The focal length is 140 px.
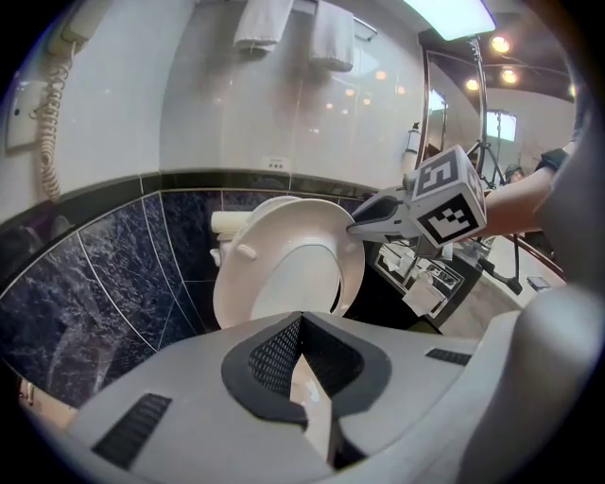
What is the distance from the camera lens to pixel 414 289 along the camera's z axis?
0.39m

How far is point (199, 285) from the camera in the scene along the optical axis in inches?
22.83

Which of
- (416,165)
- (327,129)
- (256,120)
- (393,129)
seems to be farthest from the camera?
(416,165)

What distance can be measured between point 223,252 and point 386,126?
0.83 metres

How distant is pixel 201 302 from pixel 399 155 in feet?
4.13

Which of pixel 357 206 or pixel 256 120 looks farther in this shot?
pixel 357 206

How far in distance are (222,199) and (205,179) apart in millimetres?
91

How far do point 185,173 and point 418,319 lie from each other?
1.28m

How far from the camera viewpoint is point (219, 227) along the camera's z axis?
16.36 inches

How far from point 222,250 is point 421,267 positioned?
2.063ft

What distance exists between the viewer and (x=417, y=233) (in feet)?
0.46

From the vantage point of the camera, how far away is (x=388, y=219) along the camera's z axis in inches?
7.15

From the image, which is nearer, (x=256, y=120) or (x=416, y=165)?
(x=256, y=120)

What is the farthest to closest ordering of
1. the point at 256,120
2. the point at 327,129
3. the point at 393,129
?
the point at 393,129
the point at 327,129
the point at 256,120

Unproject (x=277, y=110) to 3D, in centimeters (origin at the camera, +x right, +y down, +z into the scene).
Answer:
(-7.2, -42.5, 36.9)

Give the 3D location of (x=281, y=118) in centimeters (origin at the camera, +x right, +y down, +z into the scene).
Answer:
(-6.1, -40.1, 38.7)

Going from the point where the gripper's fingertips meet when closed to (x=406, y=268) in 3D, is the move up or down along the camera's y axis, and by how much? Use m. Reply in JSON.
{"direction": "down", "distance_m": 0.049}

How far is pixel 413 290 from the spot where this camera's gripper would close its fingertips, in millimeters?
488

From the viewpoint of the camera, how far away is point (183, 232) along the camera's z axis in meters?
0.46

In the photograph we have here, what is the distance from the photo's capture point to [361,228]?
0.707 ft

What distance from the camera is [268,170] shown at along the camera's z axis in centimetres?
45.8

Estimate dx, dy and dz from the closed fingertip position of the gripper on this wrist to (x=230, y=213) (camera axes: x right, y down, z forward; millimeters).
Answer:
(-237, -142, 331)

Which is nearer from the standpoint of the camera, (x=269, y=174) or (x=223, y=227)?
(x=223, y=227)

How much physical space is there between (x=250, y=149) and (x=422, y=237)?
0.50m

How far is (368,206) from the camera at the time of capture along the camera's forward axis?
0.23m

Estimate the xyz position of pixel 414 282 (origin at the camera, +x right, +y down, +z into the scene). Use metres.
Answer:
(0.389, 0.144, 0.398)

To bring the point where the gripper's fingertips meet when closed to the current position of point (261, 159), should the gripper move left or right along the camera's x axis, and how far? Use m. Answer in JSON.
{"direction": "left", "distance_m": 0.136}
